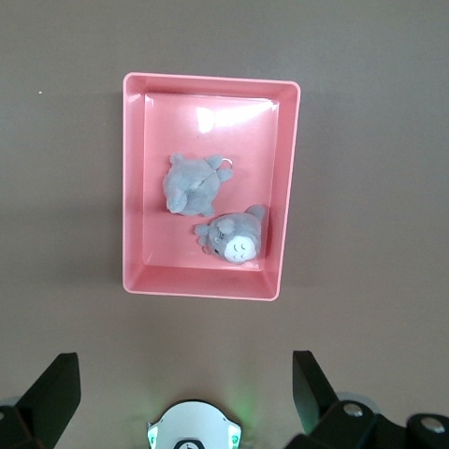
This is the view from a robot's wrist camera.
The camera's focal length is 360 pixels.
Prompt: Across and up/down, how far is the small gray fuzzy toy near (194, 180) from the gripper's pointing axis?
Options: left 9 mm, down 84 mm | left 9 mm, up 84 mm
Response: left 9 mm, up 84 mm

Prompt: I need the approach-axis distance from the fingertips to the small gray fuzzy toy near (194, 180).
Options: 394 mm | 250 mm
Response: 394 mm

